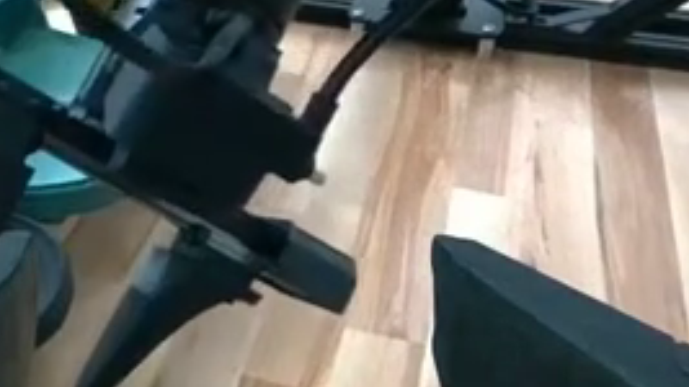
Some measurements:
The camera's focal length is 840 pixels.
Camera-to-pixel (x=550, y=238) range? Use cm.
56.3 centimeters

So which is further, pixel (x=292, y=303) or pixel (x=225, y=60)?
pixel (x=292, y=303)

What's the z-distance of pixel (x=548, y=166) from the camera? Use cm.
62.3 centimeters

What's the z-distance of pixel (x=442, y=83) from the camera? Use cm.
69.9 centimeters

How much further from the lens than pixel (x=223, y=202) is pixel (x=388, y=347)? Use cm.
19.5 centimeters

